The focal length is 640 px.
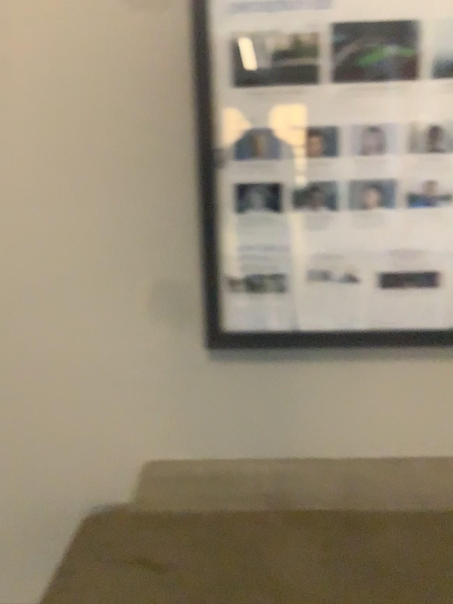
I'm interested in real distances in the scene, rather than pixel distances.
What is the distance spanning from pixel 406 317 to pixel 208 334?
584 mm

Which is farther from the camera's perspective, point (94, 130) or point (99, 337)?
point (99, 337)

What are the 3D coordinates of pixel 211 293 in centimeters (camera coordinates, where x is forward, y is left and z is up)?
(188, 5, 2)

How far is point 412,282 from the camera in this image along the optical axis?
5.93 ft

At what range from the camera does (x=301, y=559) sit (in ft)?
5.71

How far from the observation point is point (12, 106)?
1788mm

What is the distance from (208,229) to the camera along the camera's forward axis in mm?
1846

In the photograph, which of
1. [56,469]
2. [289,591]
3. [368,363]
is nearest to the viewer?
[289,591]

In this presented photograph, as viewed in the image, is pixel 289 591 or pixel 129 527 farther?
pixel 129 527

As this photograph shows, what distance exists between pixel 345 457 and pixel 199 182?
96cm

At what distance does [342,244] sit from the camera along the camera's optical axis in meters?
1.80

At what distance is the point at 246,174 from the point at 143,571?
1.12 metres

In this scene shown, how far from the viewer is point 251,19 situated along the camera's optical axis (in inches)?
65.5

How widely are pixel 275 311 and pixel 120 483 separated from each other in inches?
30.1

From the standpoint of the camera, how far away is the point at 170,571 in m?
1.72

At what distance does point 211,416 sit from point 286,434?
0.24m

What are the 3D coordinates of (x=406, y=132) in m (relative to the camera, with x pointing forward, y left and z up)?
(1.75, -0.50, 0.47)

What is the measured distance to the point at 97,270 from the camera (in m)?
1.89

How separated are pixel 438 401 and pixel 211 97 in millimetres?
1123

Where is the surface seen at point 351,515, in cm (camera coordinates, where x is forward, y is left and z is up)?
(194, -38, -65)

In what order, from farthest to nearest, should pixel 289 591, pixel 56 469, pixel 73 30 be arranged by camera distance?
1. pixel 56 469
2. pixel 73 30
3. pixel 289 591

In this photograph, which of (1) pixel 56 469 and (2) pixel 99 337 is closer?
(2) pixel 99 337

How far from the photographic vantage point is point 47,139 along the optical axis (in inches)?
71.2
